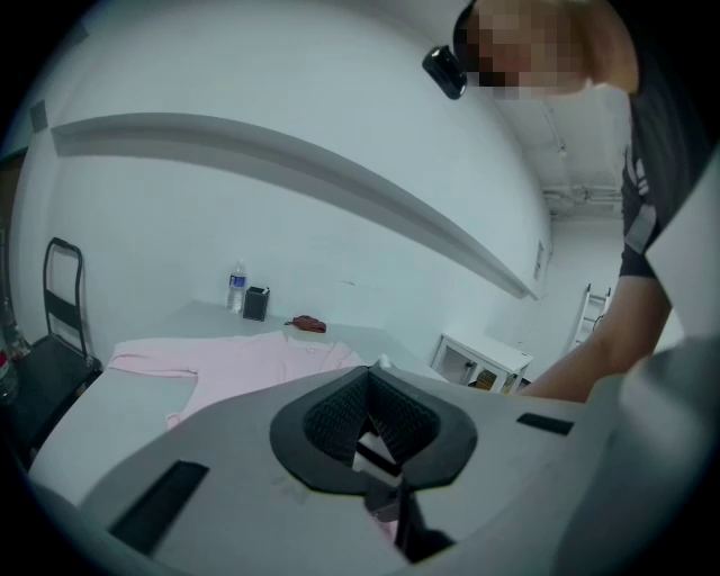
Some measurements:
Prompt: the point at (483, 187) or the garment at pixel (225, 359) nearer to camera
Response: The garment at pixel (225, 359)

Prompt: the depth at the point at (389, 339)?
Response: About 0.878 m

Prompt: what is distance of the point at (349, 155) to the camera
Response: About 0.579 m

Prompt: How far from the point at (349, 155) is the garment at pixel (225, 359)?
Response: About 0.813 m

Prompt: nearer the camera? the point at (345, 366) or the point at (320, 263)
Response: The point at (345, 366)

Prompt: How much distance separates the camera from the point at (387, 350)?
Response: About 0.740 m

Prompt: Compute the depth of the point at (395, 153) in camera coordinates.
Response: About 0.653 m

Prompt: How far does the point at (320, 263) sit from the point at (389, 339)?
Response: About 0.530 m

